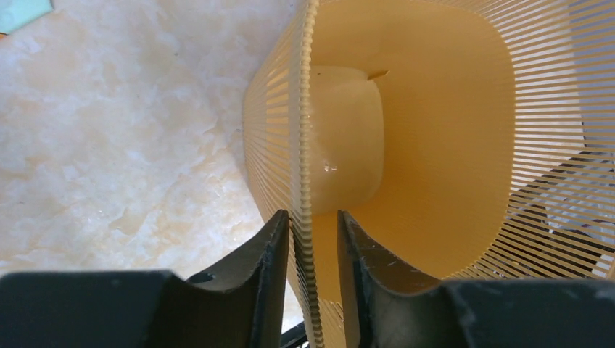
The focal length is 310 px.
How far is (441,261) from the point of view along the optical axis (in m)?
0.29

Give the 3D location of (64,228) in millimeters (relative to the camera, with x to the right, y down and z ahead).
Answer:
(-274, 60, 342)

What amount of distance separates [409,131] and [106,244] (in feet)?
1.27

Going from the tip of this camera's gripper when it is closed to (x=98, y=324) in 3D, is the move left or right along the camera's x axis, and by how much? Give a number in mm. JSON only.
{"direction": "left", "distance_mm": 21}

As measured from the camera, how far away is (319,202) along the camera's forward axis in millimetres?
428

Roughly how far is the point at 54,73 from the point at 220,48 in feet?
0.56

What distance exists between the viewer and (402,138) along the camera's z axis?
0.41 m

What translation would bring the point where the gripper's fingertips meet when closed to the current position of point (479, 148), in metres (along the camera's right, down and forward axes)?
(0.166, -0.044, 0.160)

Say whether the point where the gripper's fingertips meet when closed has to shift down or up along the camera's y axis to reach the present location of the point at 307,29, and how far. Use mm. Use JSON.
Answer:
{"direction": "up", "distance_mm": 68}

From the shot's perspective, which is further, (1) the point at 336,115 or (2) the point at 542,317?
(1) the point at 336,115

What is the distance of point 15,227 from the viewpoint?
1.073ft

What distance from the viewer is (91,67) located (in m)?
0.33

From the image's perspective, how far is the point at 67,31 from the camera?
31.6 centimetres

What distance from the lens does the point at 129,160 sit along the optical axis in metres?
0.35

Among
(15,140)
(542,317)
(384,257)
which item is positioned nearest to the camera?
(542,317)

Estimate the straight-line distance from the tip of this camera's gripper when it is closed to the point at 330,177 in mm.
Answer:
281

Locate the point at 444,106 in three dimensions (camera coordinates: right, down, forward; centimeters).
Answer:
(14.2, -7.2, 33.6)

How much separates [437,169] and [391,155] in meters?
0.08

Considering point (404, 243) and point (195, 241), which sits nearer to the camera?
point (404, 243)

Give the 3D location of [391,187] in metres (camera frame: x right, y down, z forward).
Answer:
(0.108, 0.018, 0.427)

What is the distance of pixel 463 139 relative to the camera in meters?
0.33

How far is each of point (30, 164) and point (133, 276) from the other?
39.9 centimetres

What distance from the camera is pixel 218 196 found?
0.39 metres

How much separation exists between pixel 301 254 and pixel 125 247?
33.0 centimetres

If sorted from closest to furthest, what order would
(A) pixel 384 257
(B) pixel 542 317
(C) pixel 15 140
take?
(B) pixel 542 317
(A) pixel 384 257
(C) pixel 15 140

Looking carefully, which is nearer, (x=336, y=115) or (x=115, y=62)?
(x=115, y=62)

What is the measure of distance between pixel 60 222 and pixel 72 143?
89 mm
